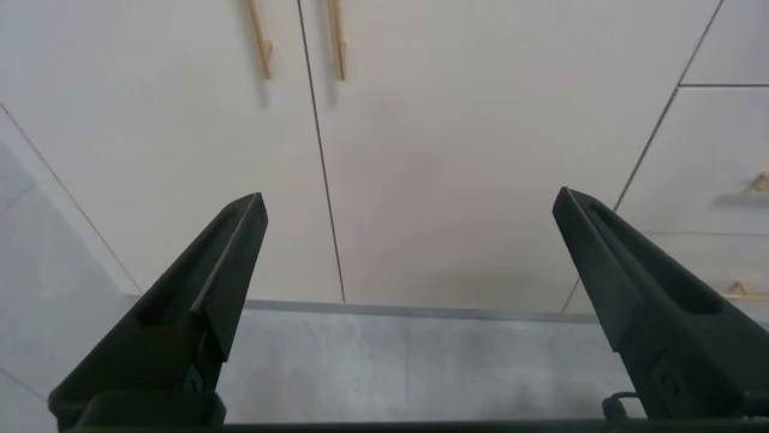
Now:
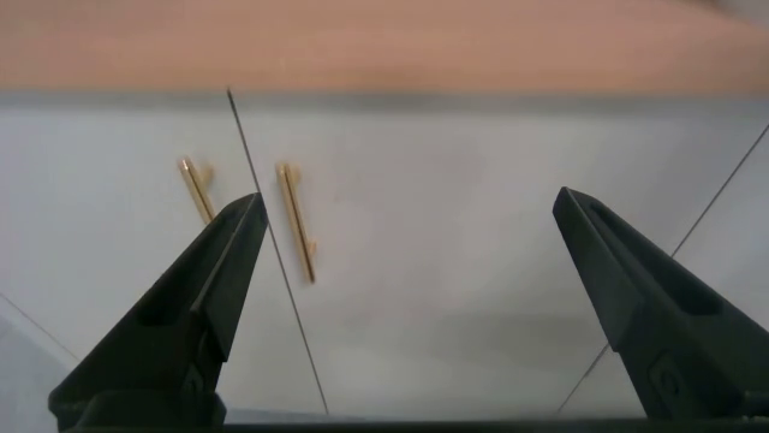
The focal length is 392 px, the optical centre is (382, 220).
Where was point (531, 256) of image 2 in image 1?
[557, 36]
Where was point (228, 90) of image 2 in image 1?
out of view
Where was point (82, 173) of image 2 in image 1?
out of view
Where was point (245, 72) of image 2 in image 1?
out of view
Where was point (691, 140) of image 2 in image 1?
out of view
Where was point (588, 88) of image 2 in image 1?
out of view
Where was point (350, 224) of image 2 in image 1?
out of view
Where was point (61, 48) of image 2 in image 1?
out of view
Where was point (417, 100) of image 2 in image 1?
out of view
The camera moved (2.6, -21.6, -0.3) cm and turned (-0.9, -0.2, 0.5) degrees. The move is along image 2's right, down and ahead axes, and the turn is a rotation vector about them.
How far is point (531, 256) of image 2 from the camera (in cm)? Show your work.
Match in image 1: (557, 36)
Lens distortion: small
Corrected for the turn = (557, 36) rotated by (0.9, 0.2, -0.5) degrees = (558, 27)
Shift in y = 27 - 256 = -229 px
Pixels from centre = 27 - 220 = -193 px
Depth = (focal length * move down - pixels from centre * move ahead) / shift = (392 * (-21.6) - (-193) * (-0.3)) / (-229) = (-8467.2 - 57.9) / (-229) = -8525.1 / (-229) = 37.2 cm
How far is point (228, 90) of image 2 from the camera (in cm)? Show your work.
Match in image 1: out of view, so can't triangulate
Depth by eye: about 25.7 cm
